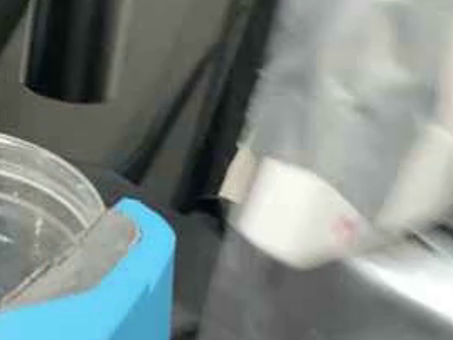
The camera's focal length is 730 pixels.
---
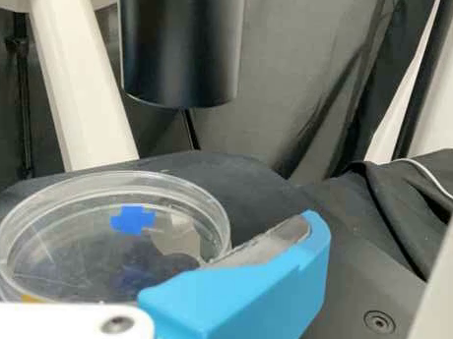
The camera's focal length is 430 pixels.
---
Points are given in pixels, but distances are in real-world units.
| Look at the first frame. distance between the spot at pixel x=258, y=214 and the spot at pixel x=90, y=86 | 15.4 centimetres |
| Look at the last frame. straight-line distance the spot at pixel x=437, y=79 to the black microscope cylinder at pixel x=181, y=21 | 74.3 centimetres |
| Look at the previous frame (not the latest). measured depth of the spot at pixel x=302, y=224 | 20.9 centimetres |
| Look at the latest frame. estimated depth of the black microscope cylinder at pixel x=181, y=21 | 14.4 centimetres |
